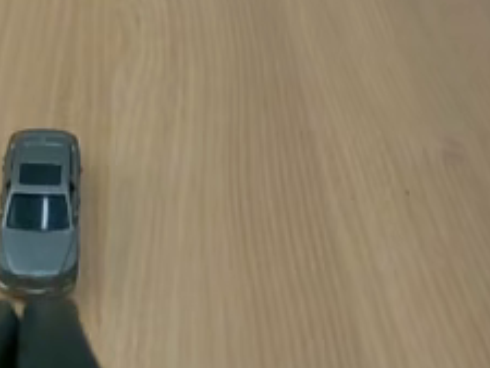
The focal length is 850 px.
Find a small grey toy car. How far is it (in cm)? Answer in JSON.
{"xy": [40, 194], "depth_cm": 26.9}
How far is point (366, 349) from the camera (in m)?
0.27
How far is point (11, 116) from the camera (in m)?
0.33
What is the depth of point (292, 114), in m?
0.35
